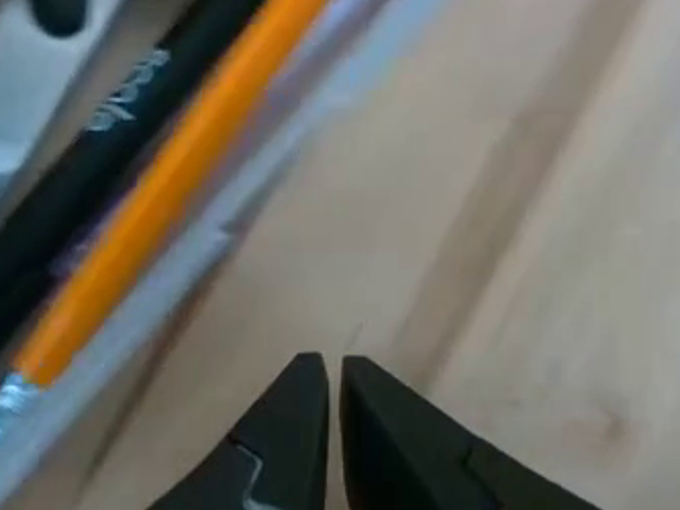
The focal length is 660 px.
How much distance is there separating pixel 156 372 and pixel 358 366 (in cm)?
4.4

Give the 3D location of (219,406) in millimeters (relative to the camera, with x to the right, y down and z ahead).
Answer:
(-23, 29, 124)

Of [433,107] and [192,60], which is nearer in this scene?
[192,60]

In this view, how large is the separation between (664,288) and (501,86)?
0.06 metres

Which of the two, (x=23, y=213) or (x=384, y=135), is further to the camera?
(x=384, y=135)

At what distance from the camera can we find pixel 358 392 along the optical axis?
89 millimetres

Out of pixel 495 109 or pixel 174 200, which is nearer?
pixel 174 200

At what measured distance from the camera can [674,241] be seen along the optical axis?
0.502 ft

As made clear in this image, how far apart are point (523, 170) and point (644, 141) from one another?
0.100ft

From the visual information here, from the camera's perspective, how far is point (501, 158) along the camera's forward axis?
14.6 centimetres

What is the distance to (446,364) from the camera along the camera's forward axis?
13.6 centimetres

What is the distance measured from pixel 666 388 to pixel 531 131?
0.06 m

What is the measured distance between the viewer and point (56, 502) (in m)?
0.12

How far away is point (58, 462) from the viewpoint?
0.386 ft

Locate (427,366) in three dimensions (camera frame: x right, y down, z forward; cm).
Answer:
(1.7, 2.2, 13.5)

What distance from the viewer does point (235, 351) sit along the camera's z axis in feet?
0.41

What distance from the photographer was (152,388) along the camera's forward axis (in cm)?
12.2

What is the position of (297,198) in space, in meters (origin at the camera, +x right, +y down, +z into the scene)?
(-0.009, -0.011, 0.134)

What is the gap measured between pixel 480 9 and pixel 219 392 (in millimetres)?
100

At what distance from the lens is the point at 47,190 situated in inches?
4.38
